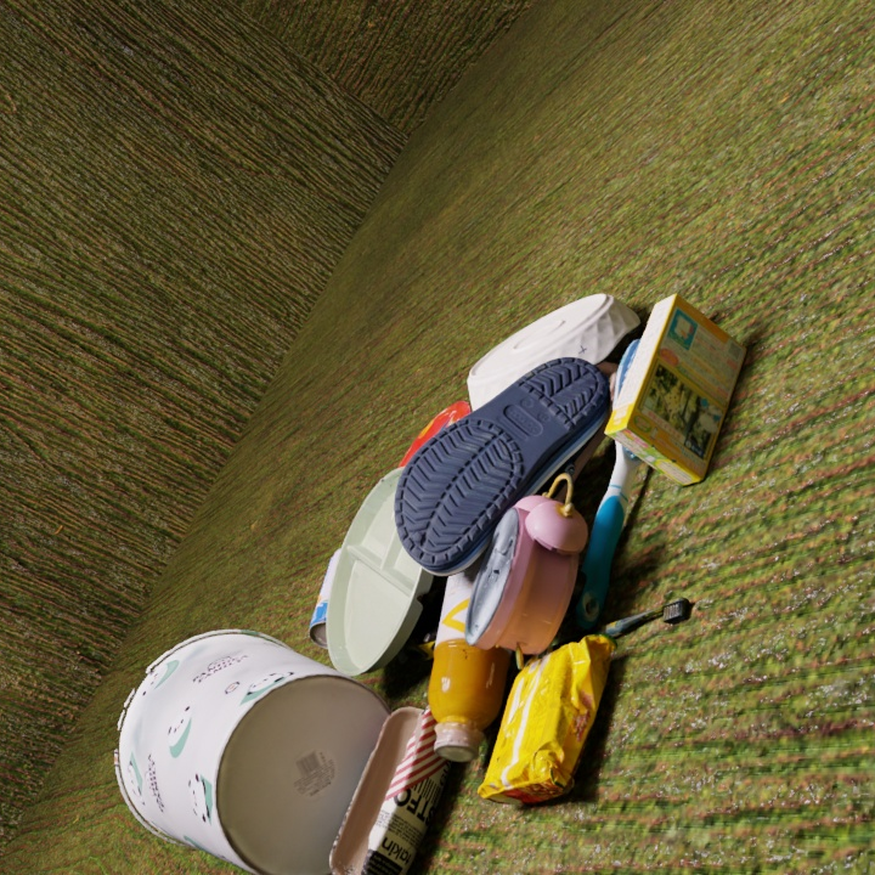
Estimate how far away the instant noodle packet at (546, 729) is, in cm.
85.2
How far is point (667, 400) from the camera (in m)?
0.912
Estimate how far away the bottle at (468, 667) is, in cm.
97.7
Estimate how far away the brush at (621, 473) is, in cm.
97.5
